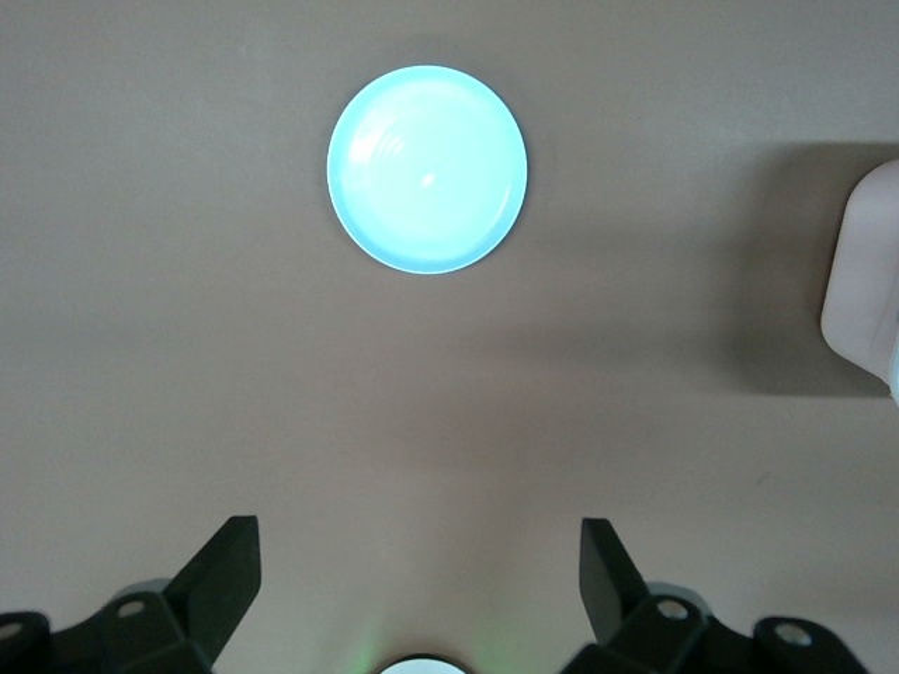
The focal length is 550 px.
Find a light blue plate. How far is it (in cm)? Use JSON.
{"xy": [426, 153], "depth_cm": 50.9}
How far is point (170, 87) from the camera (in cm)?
49.9
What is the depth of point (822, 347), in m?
0.570
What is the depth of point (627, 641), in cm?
9.6
